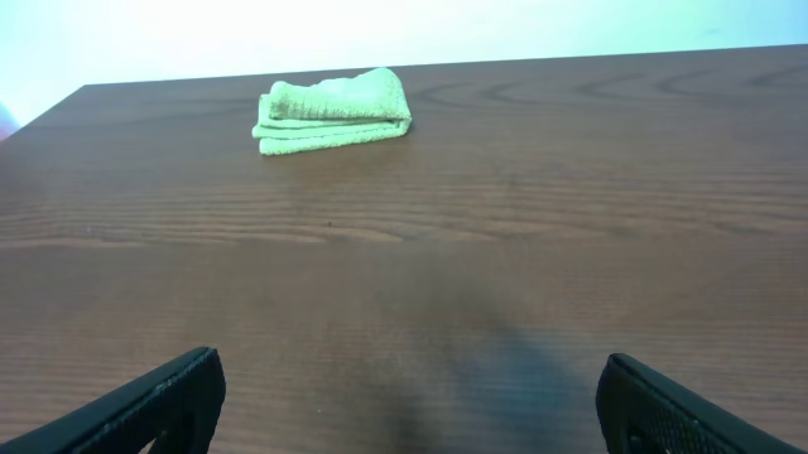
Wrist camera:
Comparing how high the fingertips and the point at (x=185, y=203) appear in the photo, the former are lower.
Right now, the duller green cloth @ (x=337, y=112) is 0.377 meters from the gripper tips.
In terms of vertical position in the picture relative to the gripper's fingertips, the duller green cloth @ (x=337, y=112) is further up.
